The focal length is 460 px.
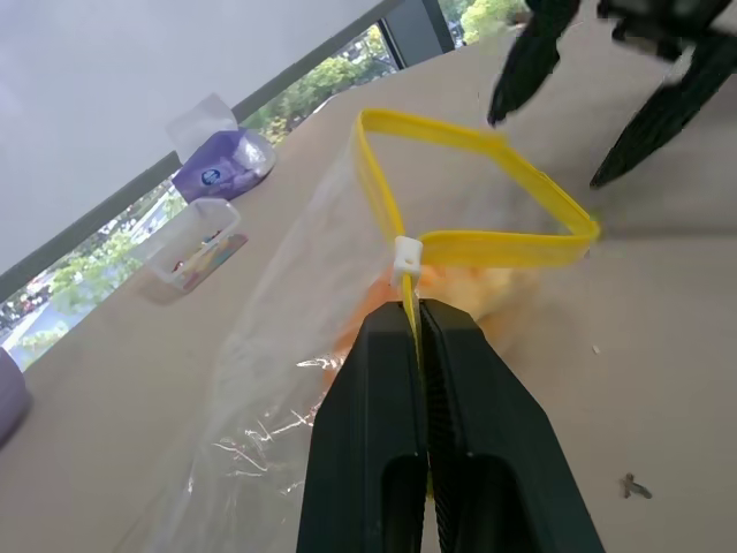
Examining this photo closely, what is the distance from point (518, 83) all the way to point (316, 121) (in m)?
0.47

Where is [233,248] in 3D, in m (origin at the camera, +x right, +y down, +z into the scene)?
(-0.124, -0.032, 0.418)

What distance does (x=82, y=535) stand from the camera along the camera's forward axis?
22.7cm

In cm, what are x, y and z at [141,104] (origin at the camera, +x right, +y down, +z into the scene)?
(-32.4, -25.6, 64.1)

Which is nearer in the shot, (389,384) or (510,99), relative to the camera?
(389,384)

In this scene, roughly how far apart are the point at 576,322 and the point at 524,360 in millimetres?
25

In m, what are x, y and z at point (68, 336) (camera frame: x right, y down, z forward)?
(-0.313, 0.056, 0.471)

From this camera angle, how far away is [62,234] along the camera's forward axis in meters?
0.60

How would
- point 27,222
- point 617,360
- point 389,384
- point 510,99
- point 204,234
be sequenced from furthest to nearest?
1. point 27,222
2. point 204,234
3. point 510,99
4. point 617,360
5. point 389,384

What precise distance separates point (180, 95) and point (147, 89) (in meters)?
0.05

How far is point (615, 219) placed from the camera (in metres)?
0.20

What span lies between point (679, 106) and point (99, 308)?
0.52 meters

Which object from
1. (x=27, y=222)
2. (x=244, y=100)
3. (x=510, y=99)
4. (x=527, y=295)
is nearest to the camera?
(x=527, y=295)

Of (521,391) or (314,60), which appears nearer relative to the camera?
(521,391)

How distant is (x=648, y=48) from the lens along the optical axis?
0.20 m

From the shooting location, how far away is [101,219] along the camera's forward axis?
2.050 feet

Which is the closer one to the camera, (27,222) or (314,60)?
(27,222)

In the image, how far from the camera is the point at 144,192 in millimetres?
656

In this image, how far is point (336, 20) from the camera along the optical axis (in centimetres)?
85.0

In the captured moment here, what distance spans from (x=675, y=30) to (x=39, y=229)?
0.68m

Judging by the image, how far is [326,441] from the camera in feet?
0.21

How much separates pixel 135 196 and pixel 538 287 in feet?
2.04

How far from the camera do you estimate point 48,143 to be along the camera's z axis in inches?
22.70
